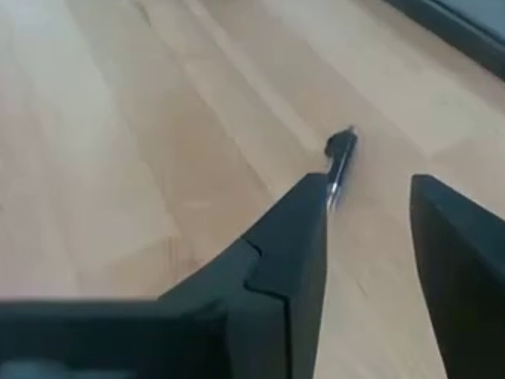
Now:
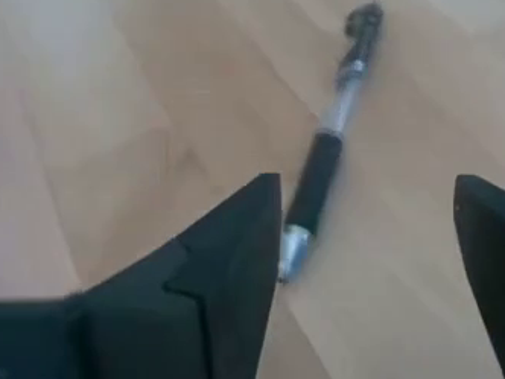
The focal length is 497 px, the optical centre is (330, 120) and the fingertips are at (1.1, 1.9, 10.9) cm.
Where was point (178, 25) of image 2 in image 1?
[187, 145]
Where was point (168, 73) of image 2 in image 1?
[177, 189]
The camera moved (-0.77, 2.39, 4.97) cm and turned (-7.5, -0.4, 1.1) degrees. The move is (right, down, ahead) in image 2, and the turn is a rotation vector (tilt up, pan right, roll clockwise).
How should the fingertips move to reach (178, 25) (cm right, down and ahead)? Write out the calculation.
In image 1: (187, 145)
Lens distortion: small
Without the rotation = (187, 145) rotated by (7.5, 0.4, -1.1) degrees = (190, 83)
Parallax in y = 83 − 25 = 58 px
Pixels from centre = 83 − 120 = -37 px
Depth = (focal length × move down − pixels from centre × move ahead) ÷ parallax = (497 × 2.39 − (-37) × 4.97) ÷ 58 = (1187.83 − (-183.89)) ÷ 58 = 1371.72 ÷ 58 = 23.7 cm
Right of the camera = (x − centre x) × depth ÷ focal length = (178 − 330) × 23.7 ÷ 497 = -7.2 cm
Down from the camera = (y − centre y) × depth ÷ focal length = (25 − 120) × 23.7 ÷ 497 = -4.5 cm
From the fingertips = (right, down, depth) − fingertips = (-7.2, -4.5, 23.7) − (1.1, 1.9, 10.9) = (-8.3, -6.4, 12.8) cm
Between the fingers? no
